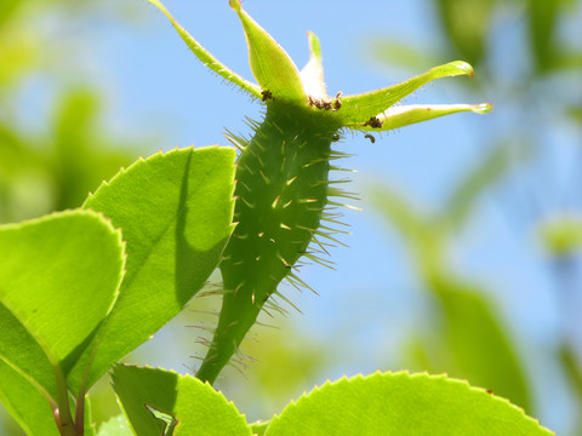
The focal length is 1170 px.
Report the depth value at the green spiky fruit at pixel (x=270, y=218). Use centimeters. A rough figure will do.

10

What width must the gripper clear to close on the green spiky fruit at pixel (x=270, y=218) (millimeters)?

7

